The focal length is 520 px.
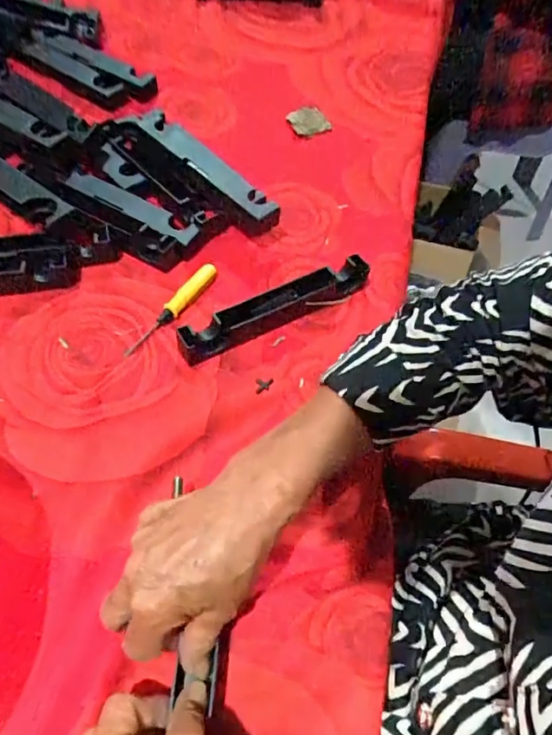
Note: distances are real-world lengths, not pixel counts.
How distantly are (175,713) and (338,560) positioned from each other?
0.142m

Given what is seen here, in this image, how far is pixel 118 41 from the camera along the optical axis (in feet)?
2.389

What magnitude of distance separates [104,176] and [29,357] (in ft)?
0.733

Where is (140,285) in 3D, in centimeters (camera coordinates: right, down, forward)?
(-13.2, -8.0, 50.5)

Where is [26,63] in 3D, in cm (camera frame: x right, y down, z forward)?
(-31.5, -38.4, 66.1)

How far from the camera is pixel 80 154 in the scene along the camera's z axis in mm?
546

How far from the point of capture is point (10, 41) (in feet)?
2.198

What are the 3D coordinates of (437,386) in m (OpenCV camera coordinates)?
(0.100, 0.012, 0.319)

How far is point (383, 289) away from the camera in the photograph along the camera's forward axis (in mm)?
537

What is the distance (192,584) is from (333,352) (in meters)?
0.268

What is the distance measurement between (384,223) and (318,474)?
0.362 meters

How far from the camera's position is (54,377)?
1.417 ft

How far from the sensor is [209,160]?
553mm

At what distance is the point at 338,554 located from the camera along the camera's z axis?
36.9cm

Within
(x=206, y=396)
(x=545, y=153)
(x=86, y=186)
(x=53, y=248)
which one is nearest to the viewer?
(x=206, y=396)

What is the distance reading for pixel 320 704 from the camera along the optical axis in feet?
1.050

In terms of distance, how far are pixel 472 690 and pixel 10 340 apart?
425 mm

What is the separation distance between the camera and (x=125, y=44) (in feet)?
2.389

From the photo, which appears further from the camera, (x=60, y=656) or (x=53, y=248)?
(x=53, y=248)

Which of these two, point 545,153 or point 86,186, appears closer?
point 86,186

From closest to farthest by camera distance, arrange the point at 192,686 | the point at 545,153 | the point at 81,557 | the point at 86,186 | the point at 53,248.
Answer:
1. the point at 192,686
2. the point at 81,557
3. the point at 53,248
4. the point at 86,186
5. the point at 545,153

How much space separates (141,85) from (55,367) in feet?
1.368
